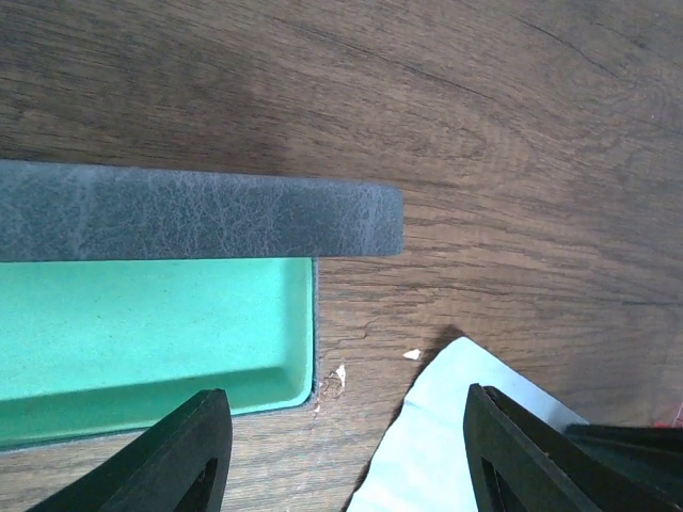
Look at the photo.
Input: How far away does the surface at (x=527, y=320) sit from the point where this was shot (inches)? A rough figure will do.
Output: 9 inches
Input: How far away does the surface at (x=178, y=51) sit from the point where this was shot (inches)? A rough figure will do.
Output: 6 inches
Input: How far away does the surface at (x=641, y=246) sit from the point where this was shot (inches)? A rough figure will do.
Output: 10 inches
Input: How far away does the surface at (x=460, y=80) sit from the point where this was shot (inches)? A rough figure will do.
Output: 8 inches
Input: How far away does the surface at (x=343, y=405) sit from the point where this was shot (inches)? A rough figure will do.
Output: 7 inches
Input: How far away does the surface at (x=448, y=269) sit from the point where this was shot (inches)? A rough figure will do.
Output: 8 inches
